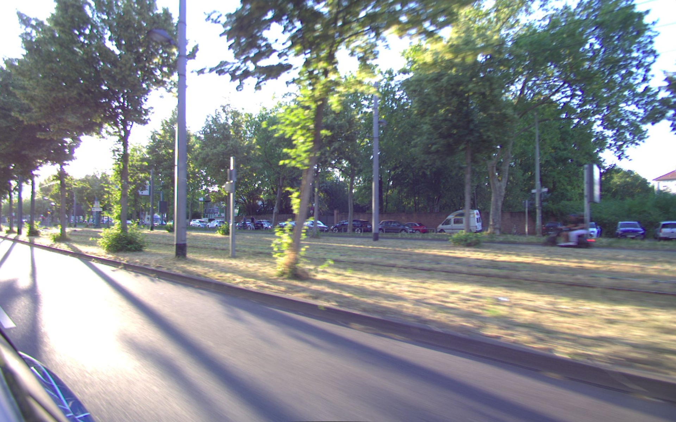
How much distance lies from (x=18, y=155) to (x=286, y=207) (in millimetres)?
45490

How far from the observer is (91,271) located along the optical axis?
386 inches

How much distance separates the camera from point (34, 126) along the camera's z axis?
17.6m

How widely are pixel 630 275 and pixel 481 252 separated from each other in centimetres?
572

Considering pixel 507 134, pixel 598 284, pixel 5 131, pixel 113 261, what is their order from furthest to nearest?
pixel 5 131
pixel 507 134
pixel 113 261
pixel 598 284

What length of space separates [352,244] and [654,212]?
31.7 metres

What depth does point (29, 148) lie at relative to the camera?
19232mm

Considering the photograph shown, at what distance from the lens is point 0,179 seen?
3132 cm

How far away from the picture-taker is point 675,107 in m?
11.3

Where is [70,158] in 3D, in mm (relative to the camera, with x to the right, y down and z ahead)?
(-14526, -2793, 19471)

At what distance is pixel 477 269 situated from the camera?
8855 mm

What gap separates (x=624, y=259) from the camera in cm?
1103

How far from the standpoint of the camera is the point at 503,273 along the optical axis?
8264 millimetres

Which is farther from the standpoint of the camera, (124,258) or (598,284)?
(124,258)

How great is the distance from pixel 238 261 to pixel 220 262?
617mm

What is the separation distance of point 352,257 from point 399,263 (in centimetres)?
247

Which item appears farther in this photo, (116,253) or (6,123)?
(6,123)

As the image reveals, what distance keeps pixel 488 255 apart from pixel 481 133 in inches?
226

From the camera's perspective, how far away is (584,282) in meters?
7.10

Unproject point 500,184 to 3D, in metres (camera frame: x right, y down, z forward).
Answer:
(13.35, -2.00, 27.95)

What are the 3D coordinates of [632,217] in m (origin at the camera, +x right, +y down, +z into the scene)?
(29.77, 0.73, 34.90)

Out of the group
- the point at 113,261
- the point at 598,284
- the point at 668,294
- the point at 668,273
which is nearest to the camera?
the point at 668,294

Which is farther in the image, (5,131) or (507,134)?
(5,131)
